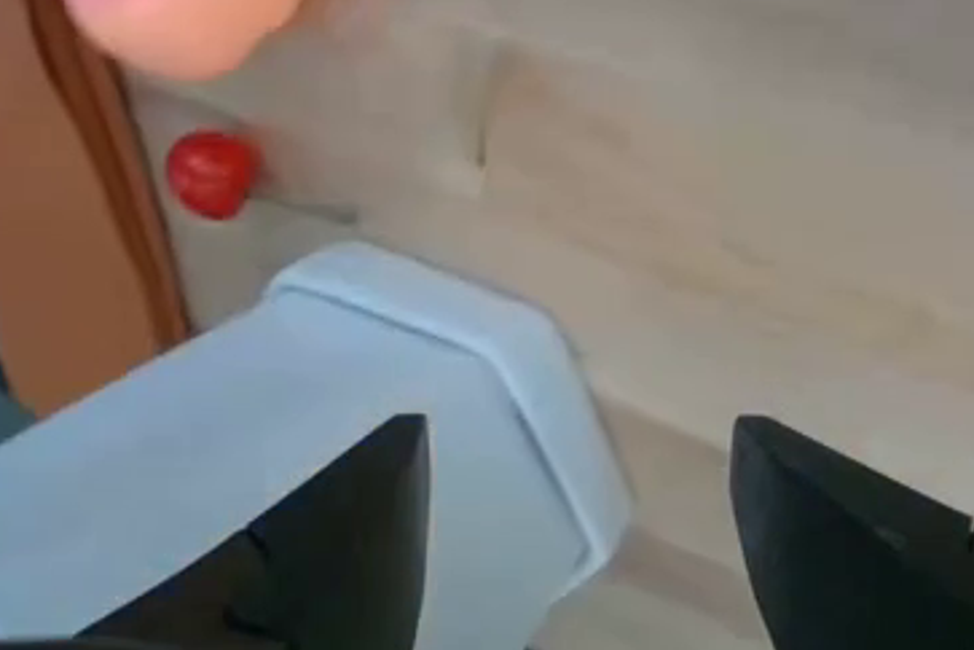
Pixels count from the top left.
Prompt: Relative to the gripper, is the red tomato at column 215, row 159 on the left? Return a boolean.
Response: True

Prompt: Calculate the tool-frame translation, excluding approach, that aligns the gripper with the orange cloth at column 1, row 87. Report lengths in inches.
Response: Left 6.8 in, up 0.9 in

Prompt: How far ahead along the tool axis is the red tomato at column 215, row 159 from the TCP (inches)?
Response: 5.7 in

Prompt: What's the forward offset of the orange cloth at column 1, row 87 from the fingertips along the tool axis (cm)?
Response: 18.3 cm

